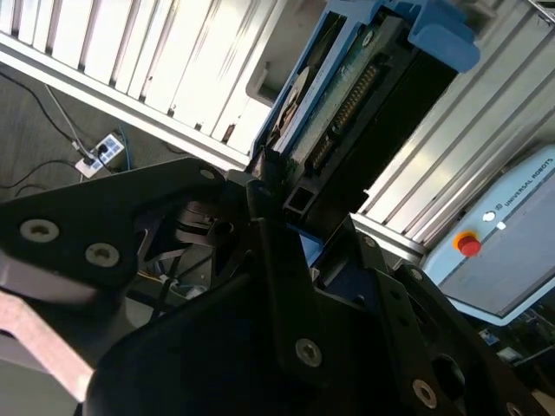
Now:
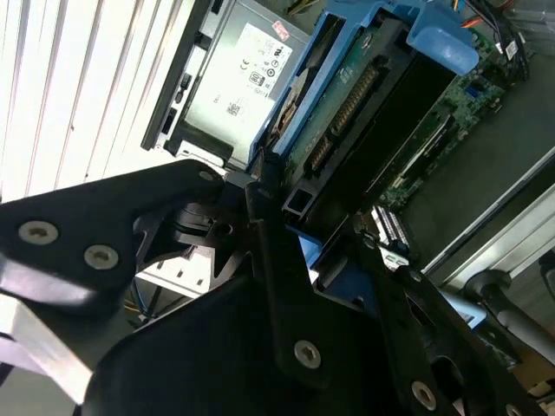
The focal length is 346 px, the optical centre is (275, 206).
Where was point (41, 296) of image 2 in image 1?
moved
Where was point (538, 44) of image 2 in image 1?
out of view
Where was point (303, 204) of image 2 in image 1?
moved
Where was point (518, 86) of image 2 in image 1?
out of view
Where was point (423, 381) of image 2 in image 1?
on the gripper
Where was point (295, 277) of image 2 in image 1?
on the gripper
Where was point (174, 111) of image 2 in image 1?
out of view
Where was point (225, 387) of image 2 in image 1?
on the gripper
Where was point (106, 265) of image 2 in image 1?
on the gripper
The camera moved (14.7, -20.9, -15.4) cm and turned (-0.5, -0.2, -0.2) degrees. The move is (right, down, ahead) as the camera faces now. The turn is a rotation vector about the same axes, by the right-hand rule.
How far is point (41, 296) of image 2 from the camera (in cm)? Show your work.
Same point in image 1: it moved, so can't triangulate
Depth ≈ 6.2 cm
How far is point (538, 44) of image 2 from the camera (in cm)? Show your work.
Same point in image 1: out of view, so can't triangulate
Depth ≈ 37.7 cm
